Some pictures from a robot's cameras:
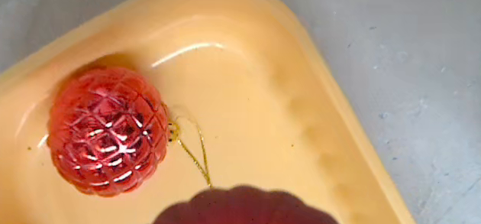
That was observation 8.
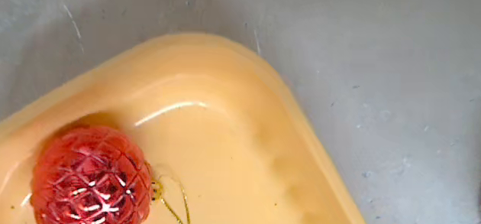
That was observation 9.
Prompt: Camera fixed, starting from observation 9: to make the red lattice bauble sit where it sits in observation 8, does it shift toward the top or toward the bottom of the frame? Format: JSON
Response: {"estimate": "toward the top"}

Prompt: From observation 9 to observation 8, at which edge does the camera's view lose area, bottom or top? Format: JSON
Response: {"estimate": "top"}

